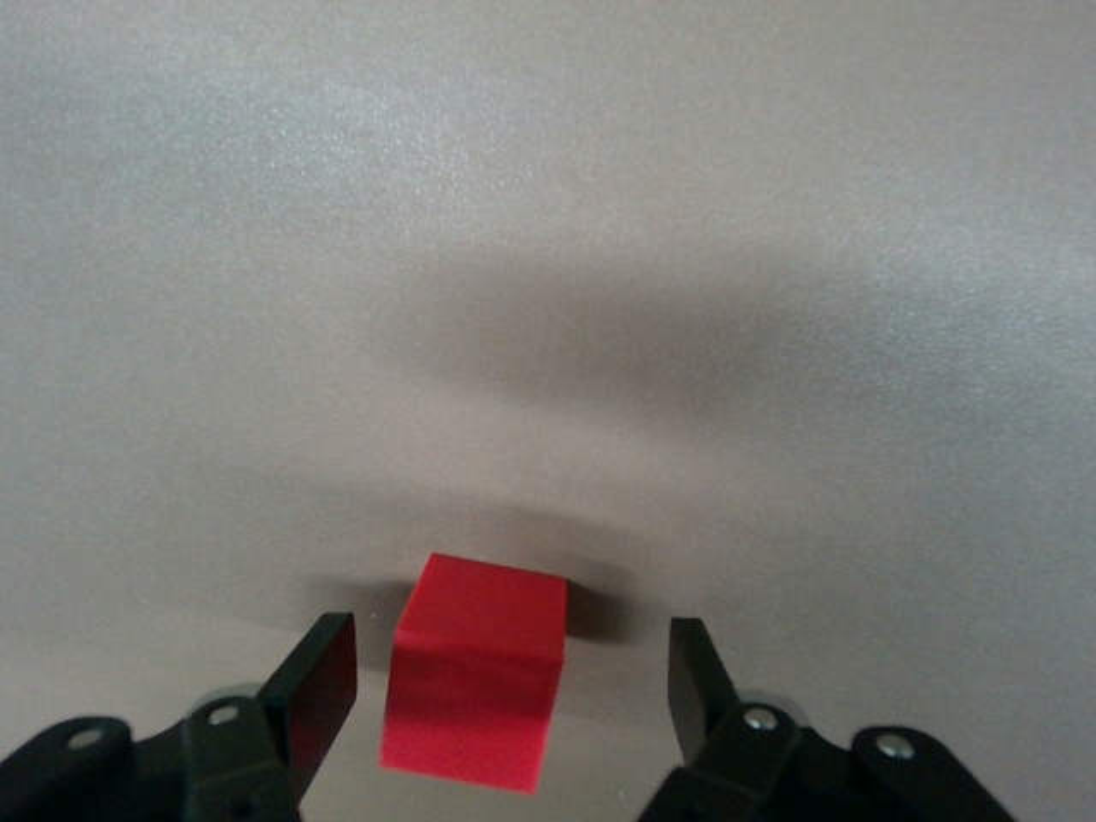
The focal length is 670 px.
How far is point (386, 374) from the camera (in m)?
0.151
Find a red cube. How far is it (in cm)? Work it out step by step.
Position in the image: (471, 672)
Endpoints: (454, 779), (494, 565)
Size in pixels = sqrt((494 - 454)**2 + (779 - 565)**2) = 218 px
Actual size ~ 4.6 cm
Distance from the camera = focal length * actual size / size in pixels = 670 * 4.6 / 218 = 14.1 cm
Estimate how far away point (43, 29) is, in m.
0.135
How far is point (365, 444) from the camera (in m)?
0.155
